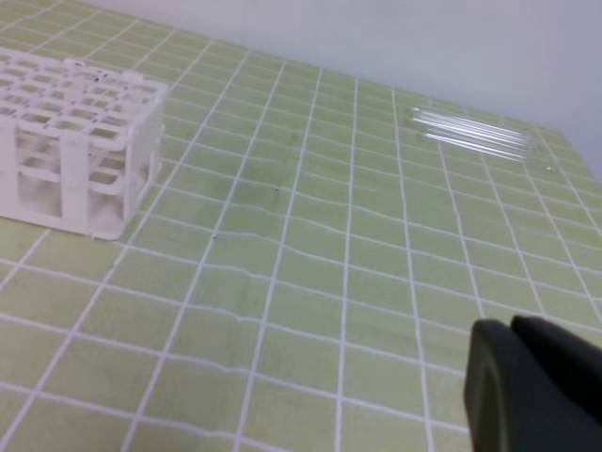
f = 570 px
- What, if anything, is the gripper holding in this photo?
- The gripper doesn't appear to be holding anything.
- How far is the holder seen at (75,140) from me, looking through this camera? Roughly is fine.
- 13 in.
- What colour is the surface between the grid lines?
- It is a muted green.
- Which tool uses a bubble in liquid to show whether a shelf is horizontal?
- A spirit level
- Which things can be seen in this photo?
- There is a white rack with square openings, some clear thin tubes lying flat, a green surface with a grid of pale lines, and part of a black gripper.
